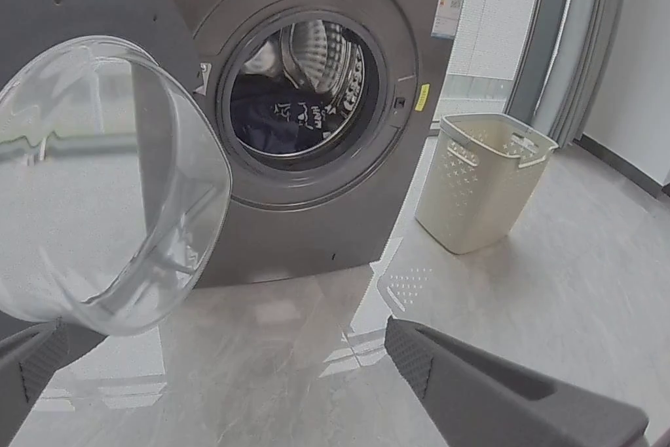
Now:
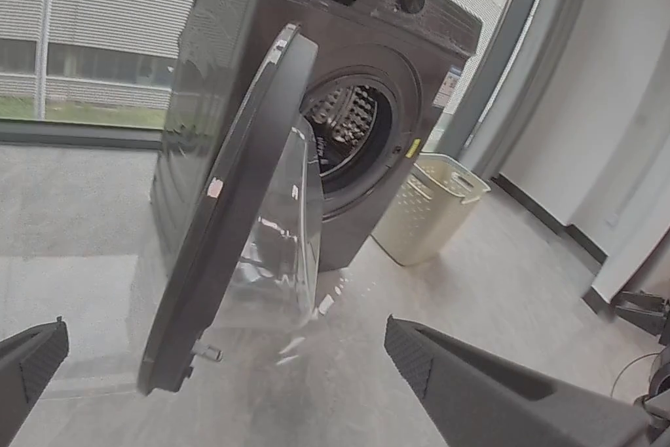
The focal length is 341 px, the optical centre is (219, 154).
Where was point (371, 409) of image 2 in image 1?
[387, 444]
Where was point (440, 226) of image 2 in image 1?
[495, 199]
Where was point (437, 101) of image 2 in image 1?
[437, 29]
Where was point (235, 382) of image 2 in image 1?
[206, 399]
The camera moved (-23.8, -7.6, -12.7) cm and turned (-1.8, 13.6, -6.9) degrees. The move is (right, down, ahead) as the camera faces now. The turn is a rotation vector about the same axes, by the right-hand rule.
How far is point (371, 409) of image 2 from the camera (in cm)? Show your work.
In image 1: (387, 444)
Lens distortion: too large to triangulate
Estimated depth ≈ 64.6 cm
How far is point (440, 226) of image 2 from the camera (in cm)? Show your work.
In image 1: (495, 199)
Lens distortion: too large to triangulate
Estimated depth ≈ 105.7 cm
